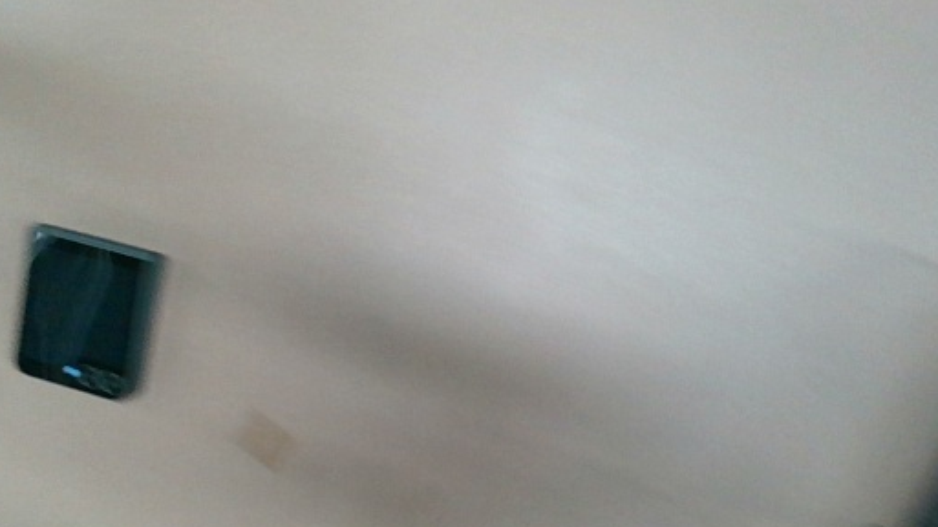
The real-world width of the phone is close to 7.4cm.
